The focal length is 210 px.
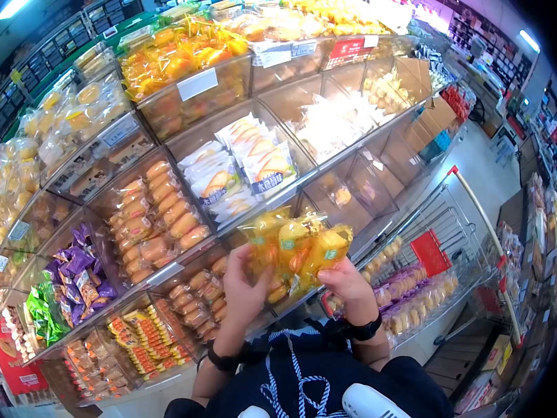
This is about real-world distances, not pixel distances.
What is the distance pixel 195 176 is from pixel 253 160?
155mm

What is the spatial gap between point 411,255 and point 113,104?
4.457ft

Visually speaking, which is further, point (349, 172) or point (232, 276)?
point (349, 172)

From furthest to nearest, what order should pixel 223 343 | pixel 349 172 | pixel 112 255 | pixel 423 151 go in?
1. pixel 423 151
2. pixel 349 172
3. pixel 112 255
4. pixel 223 343

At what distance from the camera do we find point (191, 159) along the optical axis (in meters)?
0.550

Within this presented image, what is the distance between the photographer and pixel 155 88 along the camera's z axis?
0.344 m

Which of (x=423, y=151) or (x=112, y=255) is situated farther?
(x=423, y=151)

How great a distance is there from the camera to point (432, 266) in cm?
87.4

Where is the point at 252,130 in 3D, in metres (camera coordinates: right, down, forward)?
(-0.073, -0.230, 0.599)

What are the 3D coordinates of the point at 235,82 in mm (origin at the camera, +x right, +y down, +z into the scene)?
(-107, -342, 498)

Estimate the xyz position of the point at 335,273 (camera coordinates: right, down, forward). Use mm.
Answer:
(73, 80, 253)

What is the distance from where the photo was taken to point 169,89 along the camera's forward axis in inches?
14.47

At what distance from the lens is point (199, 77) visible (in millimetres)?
375

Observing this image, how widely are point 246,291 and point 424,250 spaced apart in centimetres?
100.9

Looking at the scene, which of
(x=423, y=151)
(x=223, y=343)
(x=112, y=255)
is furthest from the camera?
(x=423, y=151)

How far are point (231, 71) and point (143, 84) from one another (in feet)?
0.721

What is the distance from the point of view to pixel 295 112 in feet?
2.564

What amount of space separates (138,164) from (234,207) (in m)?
0.309

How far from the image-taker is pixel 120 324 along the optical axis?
0.545m

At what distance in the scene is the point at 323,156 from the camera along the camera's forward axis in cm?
62.6

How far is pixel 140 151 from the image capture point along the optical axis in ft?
1.535

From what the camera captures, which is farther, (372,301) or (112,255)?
(112,255)

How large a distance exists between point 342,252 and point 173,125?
0.507m
